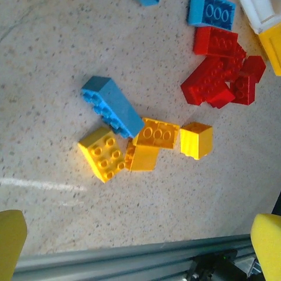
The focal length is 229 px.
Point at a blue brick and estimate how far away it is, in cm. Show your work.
Position in the image: (112, 105)
Edges: (89, 79), (137, 134)
Size in the image = √((137 − 89)² + (134 − 79)²) = 73 px
Actual size ≈ 7.0 cm
Distance = focal length × actual size / size in the image = 229 × 7.0 / 73 = 22.0 cm
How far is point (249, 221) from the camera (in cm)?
60.8
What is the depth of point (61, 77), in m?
0.20
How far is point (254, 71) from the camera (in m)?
0.36
